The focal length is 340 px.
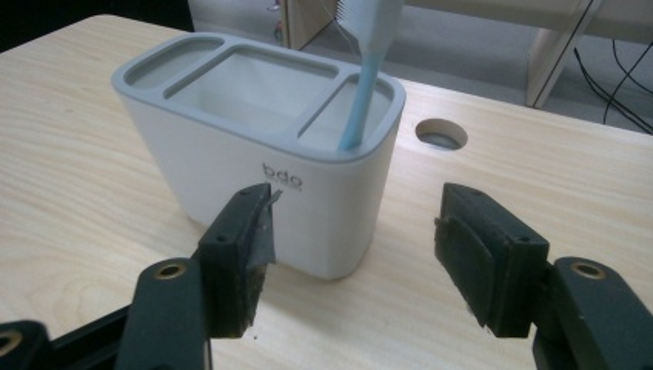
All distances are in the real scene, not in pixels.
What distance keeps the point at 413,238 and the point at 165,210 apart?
188 mm

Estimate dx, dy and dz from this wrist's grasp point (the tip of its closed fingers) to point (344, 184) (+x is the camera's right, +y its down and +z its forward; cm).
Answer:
(-0.1, -0.7, 3.2)

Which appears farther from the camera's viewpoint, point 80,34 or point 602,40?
point 602,40

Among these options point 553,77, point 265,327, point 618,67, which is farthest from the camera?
point 618,67

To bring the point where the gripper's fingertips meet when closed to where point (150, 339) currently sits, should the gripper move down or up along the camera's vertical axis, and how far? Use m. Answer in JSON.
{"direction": "down", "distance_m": 0.017}

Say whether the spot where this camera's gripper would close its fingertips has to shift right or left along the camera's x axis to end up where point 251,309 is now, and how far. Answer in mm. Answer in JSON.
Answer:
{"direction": "left", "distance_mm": 26}

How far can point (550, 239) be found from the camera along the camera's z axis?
0.782 ft

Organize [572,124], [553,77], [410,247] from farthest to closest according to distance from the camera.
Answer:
[553,77], [572,124], [410,247]

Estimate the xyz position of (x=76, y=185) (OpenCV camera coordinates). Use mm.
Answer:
(-206, 1, 274)

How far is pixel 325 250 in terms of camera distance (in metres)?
0.18

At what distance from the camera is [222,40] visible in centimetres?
20.7

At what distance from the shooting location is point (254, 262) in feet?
0.25

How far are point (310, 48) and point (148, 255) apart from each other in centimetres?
165.4

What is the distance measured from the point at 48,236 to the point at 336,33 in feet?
5.95

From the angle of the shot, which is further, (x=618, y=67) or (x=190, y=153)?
(x=618, y=67)

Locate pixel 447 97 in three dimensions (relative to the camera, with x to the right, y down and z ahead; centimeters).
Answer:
(13.3, -9.5, 36.5)

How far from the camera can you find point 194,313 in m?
0.06

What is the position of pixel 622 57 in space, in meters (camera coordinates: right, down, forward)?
(1.516, -0.648, 1.700)

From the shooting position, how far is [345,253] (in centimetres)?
19.4

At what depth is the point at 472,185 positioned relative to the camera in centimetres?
27.7

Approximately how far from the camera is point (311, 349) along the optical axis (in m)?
0.19

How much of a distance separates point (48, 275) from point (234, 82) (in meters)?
0.18

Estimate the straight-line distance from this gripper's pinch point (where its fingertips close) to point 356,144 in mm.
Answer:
34

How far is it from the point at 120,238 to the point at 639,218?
0.39m

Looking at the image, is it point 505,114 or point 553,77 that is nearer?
point 505,114

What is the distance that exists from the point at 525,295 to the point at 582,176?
281 millimetres

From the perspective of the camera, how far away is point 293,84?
20.7cm
